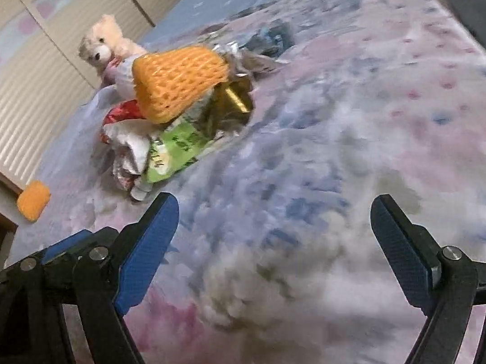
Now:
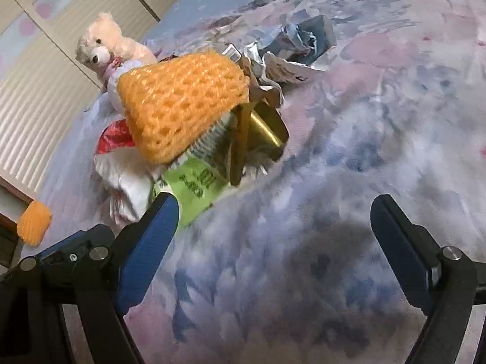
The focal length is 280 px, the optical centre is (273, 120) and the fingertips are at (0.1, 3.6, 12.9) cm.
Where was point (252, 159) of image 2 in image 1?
[228, 126]
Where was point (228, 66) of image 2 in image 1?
[213, 56]
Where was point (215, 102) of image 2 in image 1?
[202, 80]
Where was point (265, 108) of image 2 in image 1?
[239, 87]
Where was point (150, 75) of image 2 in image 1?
[158, 58]
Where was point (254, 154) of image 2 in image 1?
[229, 121]
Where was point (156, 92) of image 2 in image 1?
[162, 69]
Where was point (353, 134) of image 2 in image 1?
[300, 105]
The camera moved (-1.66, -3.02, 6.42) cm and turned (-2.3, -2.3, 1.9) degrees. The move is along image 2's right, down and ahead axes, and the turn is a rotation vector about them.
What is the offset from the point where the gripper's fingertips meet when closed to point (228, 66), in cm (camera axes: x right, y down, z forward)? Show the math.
In image 1: (213, 56)
Lens distortion: too large to triangulate
Depth ≈ 17.0 cm
Right of the camera = (x - centre x) × depth / focal length = (228 - 273) × 17.0 / 280 = -2.7 cm
Down from the camera = (y - centre y) × depth / focal length = (66 - 120) × 17.0 / 280 = -3.3 cm
Offset = (right, down, depth) - fingertips = (-2.7, -3.3, 17.0) - (0.1, 3.6, 12.9) = (-2.8, -6.9, 4.1) cm
Between the fingers? no
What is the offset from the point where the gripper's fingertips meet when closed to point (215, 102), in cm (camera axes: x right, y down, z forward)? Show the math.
In image 1: (202, 80)
Lens distortion: small
Without the rotation = (202, 80) rotated by (2.3, 2.3, -1.9) degrees = (212, 71)
Shift in y = 71 - 102 = -31 px
Pixels from centre = 71 - 120 = -49 px
Depth = (focal length × move down - pixels from centre × move ahead) / shift = (280 × (-3.02) - (-49) × 6.42) / (-31) = (-845.6 - (-314.58)) / (-31) = -531.02 / (-31) = 17.1 cm
Right of the camera = (x - centre x) × depth / focal length = (215 - 273) × 17.1 / 280 = -3.5 cm
Down from the camera = (y - centre y) × depth / focal length = (102 - 120) × 17.1 / 280 = -1.1 cm
Offset = (right, down, depth) - fingertips = (-3.5, -1.1, 17.1) - (0.1, 3.6, 12.9) = (-3.6, -4.7, 4.2) cm
Between the fingers? no
